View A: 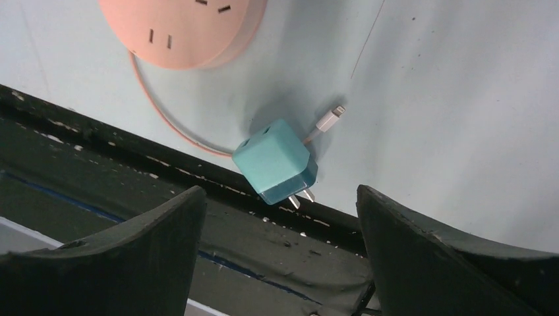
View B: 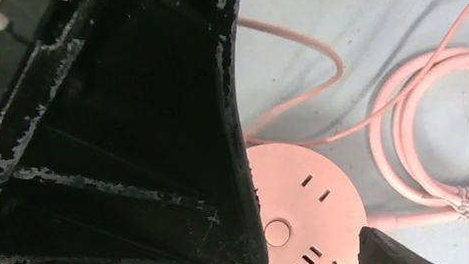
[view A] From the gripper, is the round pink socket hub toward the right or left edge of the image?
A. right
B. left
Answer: B
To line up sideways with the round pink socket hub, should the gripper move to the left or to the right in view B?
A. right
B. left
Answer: A
